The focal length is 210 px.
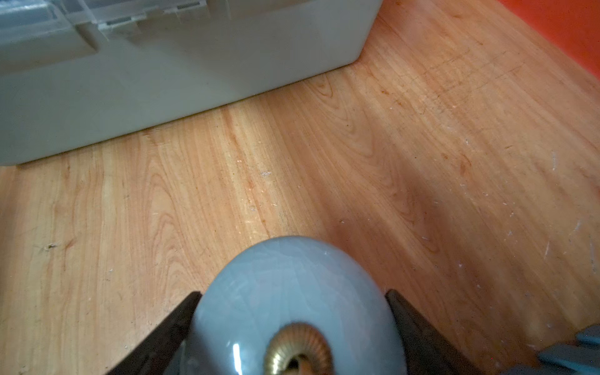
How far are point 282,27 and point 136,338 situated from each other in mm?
268

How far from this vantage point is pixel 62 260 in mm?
179

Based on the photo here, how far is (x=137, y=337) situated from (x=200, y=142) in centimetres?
16.4

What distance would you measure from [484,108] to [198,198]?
0.34 metres

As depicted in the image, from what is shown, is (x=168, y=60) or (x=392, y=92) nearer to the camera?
(x=168, y=60)

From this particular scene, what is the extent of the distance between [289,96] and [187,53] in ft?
0.38

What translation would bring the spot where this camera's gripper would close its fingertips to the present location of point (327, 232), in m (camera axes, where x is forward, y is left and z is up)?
(0.095, -0.030, 0.009)

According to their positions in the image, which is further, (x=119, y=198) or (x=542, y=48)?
(x=542, y=48)

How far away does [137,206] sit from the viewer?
0.20 meters

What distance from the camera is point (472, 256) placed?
18.3cm

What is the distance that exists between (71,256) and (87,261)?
0.050ft

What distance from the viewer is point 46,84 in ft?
0.49

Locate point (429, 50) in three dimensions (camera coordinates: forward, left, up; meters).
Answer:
(0.287, -0.187, 0.169)

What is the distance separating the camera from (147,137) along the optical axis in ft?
0.75

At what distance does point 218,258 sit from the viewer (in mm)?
181

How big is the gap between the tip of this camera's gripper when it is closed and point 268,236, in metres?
0.10

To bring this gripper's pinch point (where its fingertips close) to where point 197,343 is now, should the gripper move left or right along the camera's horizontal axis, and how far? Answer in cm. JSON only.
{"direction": "left", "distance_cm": 3.4}

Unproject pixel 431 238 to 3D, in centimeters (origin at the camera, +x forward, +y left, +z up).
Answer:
(18.9, -12.4, -4.7)

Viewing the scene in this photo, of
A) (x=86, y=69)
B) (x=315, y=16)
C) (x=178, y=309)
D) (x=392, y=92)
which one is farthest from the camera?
(x=392, y=92)

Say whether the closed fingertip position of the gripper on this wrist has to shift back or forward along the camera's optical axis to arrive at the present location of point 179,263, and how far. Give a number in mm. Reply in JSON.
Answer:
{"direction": "forward", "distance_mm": 84}

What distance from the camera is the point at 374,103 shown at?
0.819 feet

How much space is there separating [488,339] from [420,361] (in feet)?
0.48

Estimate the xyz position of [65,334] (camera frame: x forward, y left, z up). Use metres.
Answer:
(0.159, 0.173, -0.107)

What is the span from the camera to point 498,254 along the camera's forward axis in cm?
18.4

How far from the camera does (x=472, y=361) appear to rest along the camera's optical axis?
0.504 ft

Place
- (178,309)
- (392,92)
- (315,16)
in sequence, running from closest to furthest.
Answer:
(178,309) < (315,16) < (392,92)

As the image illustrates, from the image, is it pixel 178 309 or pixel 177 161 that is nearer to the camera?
pixel 178 309
